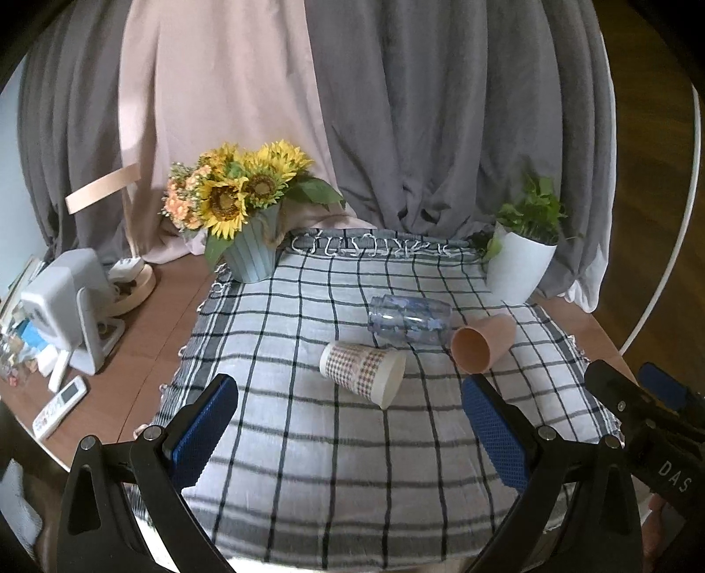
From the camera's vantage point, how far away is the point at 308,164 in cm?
46.5

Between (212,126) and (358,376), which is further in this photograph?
(212,126)

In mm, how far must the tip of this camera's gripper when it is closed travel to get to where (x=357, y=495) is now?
200

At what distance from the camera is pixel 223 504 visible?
206 millimetres

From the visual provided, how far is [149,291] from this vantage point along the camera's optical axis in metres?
0.486

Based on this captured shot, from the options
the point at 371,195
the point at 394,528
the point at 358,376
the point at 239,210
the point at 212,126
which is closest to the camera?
the point at 394,528

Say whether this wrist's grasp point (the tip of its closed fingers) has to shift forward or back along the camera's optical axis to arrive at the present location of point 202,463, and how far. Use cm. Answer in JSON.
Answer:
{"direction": "back", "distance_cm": 6.2}

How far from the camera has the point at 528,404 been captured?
313mm

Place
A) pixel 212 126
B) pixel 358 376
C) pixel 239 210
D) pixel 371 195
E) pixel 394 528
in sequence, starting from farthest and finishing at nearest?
pixel 371 195
pixel 212 126
pixel 239 210
pixel 358 376
pixel 394 528

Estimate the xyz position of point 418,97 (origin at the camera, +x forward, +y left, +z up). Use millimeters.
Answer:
(418, -138, 404)

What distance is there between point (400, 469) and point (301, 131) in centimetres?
59.6

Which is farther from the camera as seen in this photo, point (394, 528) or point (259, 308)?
point (259, 308)

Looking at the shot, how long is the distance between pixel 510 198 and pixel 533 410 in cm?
47.4

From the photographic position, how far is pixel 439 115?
18.08 inches

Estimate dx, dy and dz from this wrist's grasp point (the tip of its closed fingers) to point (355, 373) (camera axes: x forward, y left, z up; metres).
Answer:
(0.177, -0.007, -0.052)

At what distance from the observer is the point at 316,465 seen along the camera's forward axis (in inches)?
10.21

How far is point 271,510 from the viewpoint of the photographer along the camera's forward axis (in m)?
0.210

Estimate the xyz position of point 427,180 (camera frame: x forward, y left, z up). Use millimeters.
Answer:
(545, -174, 265)

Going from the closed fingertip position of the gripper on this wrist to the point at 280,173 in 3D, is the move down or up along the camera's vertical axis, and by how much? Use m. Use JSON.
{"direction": "up", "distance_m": 0.241}

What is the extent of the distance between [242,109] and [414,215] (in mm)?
457

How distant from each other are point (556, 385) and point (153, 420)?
611 millimetres

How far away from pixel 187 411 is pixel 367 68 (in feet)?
1.824

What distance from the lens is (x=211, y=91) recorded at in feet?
1.236

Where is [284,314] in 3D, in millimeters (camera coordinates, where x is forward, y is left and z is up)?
(457, 111, -26)

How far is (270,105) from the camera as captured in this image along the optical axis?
427 mm

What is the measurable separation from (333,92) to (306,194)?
0.239 m

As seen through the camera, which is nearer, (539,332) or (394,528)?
(394,528)
